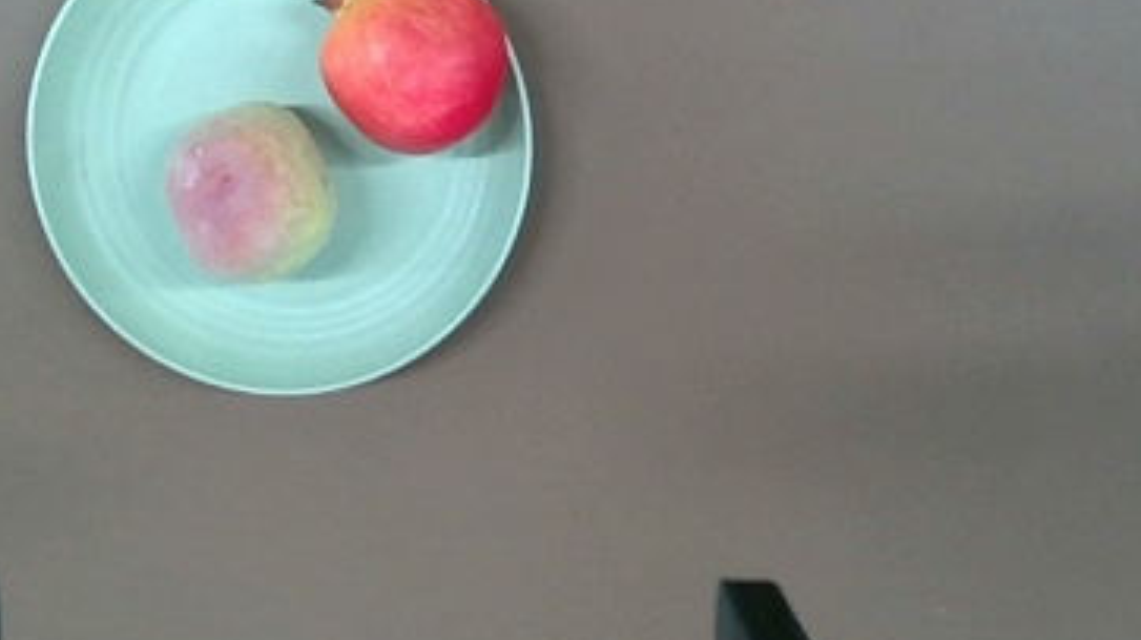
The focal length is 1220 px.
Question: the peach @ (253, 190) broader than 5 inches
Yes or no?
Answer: No.

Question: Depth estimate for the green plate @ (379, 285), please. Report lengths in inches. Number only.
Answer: 22.4

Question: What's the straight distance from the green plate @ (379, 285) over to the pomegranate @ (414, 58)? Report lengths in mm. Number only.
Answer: 130

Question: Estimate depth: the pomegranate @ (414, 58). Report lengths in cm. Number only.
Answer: 48.6

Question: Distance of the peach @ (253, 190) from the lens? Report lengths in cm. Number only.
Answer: 50.5

